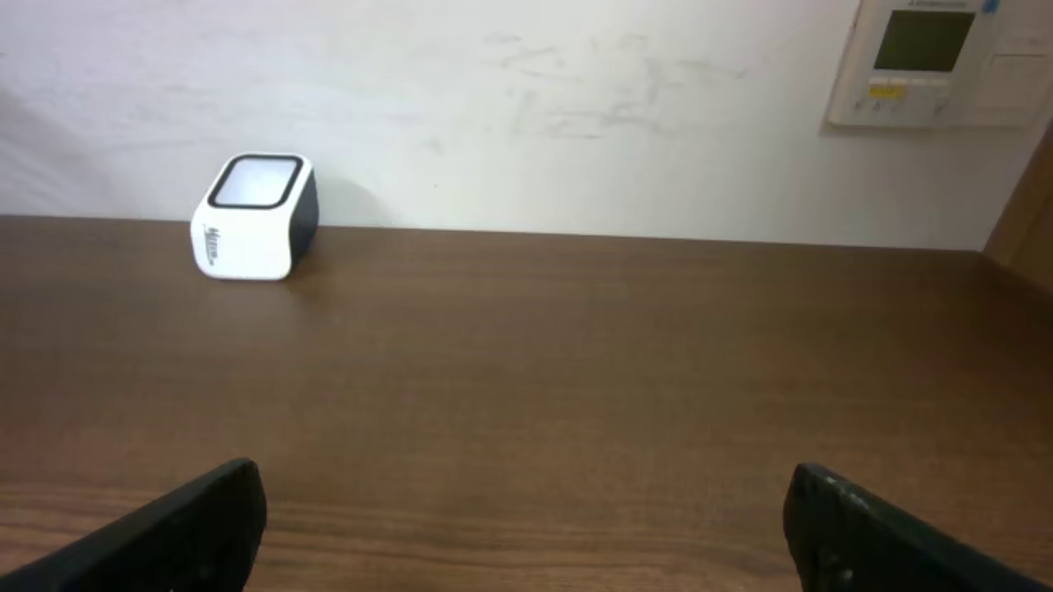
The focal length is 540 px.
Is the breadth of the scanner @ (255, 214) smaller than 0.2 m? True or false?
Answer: true
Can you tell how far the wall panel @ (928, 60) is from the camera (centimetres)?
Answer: roughly 54.4 cm
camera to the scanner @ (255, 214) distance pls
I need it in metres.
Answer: roughly 0.487 m
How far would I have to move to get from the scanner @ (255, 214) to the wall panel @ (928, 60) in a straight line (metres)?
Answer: roughly 0.686 m
